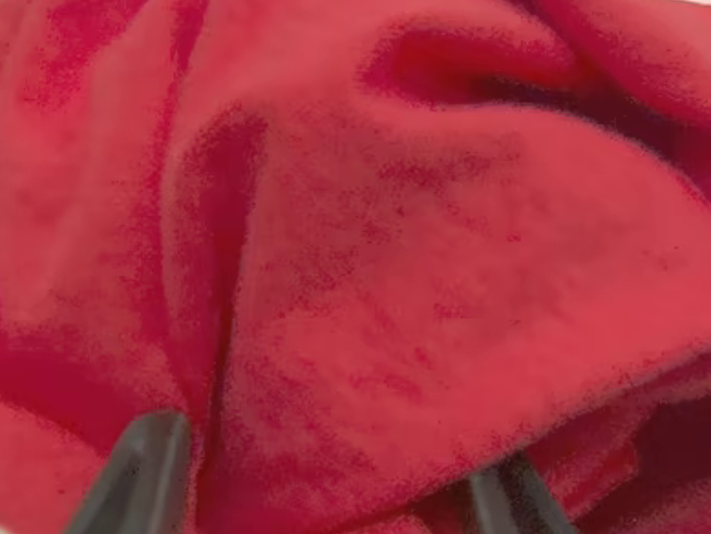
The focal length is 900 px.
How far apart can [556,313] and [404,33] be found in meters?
0.04

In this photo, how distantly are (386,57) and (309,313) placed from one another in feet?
0.10

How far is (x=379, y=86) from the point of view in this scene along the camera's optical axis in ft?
0.34

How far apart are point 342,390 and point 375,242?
1.7cm

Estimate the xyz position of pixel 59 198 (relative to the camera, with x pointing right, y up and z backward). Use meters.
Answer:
(-0.040, 0.009, -0.122)

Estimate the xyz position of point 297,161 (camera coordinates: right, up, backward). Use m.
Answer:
(-0.007, 0.011, -0.102)

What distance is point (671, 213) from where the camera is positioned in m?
0.10

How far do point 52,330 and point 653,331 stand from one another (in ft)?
0.24

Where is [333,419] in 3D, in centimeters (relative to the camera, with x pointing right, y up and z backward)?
(-0.3, -1.8, -10.3)

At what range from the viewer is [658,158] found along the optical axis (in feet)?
0.35

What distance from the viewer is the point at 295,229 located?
0.339 ft

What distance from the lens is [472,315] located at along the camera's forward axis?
10.0cm

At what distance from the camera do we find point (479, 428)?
0.10 m

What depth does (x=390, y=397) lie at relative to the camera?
0.330 ft

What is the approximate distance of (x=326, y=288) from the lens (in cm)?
10.4

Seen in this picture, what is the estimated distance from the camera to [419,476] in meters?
0.10

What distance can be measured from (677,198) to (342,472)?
1.95 inches
